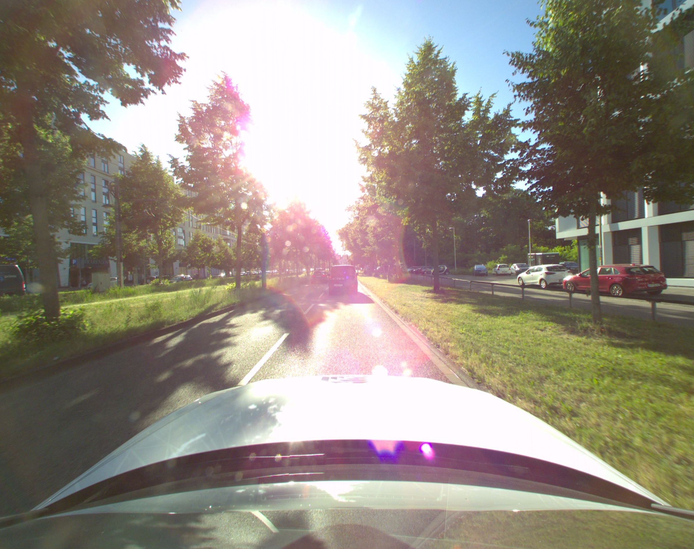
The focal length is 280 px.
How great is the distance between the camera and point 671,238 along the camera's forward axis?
51.2 ft

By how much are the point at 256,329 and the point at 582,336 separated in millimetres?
7141

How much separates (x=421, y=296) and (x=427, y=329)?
774cm

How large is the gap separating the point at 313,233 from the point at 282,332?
26.7m

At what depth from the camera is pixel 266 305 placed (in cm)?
1269

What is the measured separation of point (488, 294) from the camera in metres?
15.3

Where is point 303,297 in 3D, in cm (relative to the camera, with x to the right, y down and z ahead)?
(-249, 127, 1594)

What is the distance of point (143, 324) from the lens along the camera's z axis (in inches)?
274

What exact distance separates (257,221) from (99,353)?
39.2 ft

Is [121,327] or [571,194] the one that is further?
[121,327]

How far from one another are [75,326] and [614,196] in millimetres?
12060

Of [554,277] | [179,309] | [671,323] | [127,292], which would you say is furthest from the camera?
[127,292]

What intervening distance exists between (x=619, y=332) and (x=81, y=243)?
61.7 m

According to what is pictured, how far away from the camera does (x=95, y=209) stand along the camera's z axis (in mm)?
46810

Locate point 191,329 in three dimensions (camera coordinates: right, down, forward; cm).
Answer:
(-418, 146, 750)

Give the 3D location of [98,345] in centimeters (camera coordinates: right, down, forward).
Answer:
(-474, 133, 533)

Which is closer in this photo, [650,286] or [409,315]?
[409,315]

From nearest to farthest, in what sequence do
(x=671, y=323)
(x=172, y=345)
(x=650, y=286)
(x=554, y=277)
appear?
(x=172, y=345), (x=671, y=323), (x=650, y=286), (x=554, y=277)

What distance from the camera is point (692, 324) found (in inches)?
287

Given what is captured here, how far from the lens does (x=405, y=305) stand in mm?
10998

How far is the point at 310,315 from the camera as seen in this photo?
381 inches

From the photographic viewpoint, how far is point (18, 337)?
5.19m

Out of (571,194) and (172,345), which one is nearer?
(571,194)
